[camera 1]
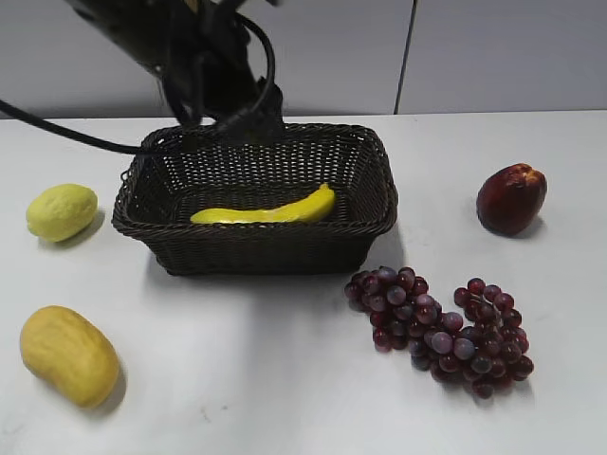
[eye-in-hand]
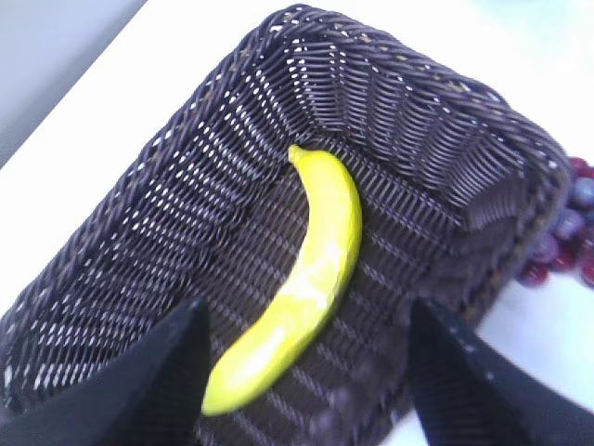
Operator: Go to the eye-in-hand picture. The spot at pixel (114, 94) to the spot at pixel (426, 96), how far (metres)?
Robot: 0.280
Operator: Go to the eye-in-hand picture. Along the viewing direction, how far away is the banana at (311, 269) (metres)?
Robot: 0.292
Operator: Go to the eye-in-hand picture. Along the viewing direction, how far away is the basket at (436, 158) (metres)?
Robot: 0.277
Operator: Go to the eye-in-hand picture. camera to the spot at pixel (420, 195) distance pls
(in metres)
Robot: 0.309
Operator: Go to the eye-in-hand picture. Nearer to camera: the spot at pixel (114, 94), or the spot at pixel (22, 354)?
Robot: spot at pixel (22, 354)
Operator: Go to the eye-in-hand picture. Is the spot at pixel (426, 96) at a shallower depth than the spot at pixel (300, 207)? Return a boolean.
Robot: true
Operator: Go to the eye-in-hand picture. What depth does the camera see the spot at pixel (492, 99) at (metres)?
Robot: 0.230
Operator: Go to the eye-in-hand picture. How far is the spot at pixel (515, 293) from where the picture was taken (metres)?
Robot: 0.300
